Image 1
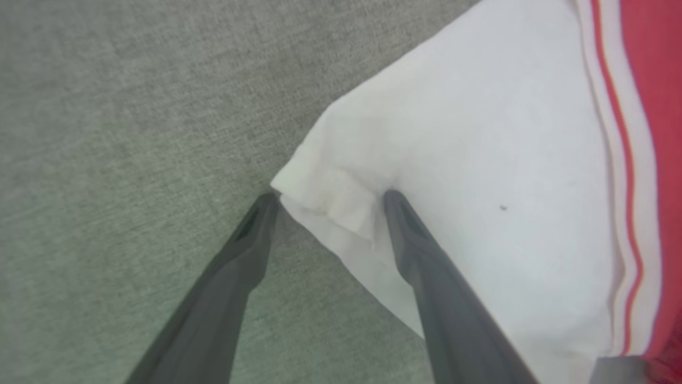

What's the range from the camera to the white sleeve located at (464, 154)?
~0.096 m
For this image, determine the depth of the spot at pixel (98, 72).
~0.082 m
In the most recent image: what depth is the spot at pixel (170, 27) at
~0.082 m
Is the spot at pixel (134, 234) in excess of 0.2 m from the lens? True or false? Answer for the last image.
False
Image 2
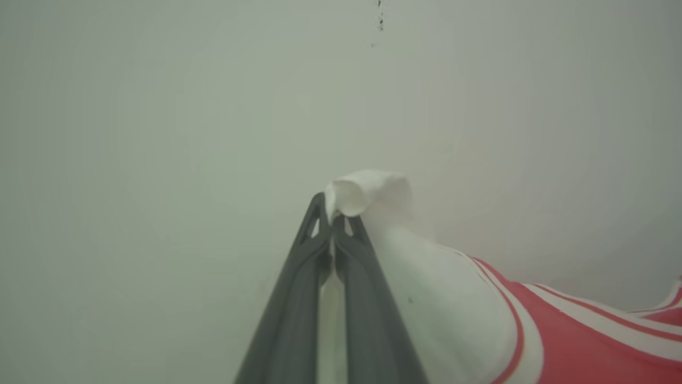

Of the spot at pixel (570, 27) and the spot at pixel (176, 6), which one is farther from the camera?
The spot at pixel (570, 27)
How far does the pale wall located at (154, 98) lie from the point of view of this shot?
~0.361 m
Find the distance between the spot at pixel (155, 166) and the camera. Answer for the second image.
~0.371 m
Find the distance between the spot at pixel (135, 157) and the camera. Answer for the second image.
~0.364 m
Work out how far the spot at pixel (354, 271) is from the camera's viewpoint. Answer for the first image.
~0.098 m
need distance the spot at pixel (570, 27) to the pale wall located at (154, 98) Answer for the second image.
~0.654 m
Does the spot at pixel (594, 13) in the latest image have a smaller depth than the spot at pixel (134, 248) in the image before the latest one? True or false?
False
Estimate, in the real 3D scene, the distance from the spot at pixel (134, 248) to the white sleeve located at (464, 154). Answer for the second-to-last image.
~0.117 m
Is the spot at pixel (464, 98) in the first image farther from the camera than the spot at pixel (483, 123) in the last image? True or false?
False
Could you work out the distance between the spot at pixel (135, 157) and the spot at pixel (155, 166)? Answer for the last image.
~0.027 m
